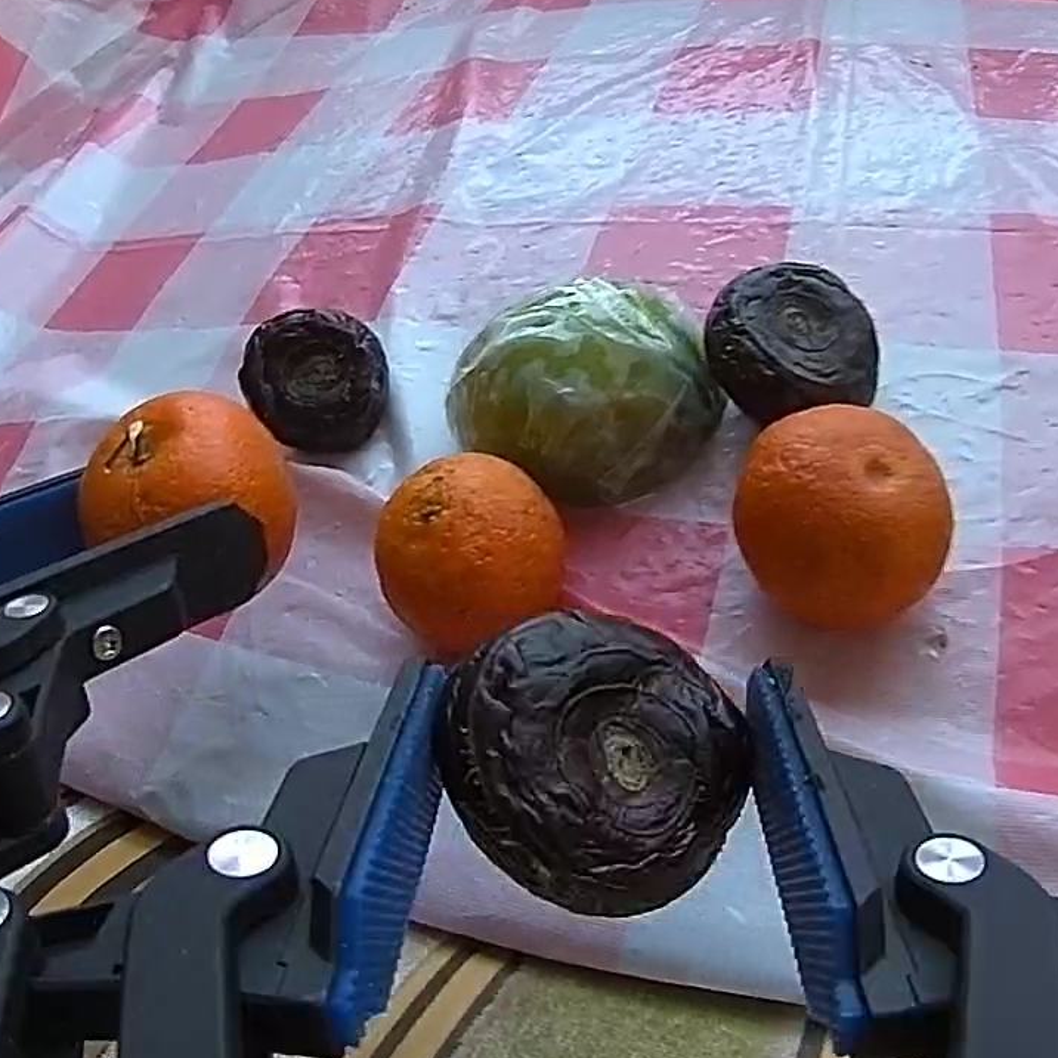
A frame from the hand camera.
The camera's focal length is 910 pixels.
If a portrait-mode effect kept the foreground crisp and blurred the background, which of the green fruit near [588, 384] or the small dark fruit near [588, 751] would end up sharper?
1: the small dark fruit
2: the green fruit
=> 1
Suppose both were swapped for identical balls at the same spots. Which ball would appear tinier, the green fruit near [588, 384] or the small dark fruit near [588, 751]?
1: the small dark fruit
2: the green fruit
=> 2
Starting a slow downward pan at the top of the picture, which would a viewer see before the other: the small dark fruit near [588, 751] or the green fruit near [588, 384]?
1: the green fruit
2: the small dark fruit
=> 1
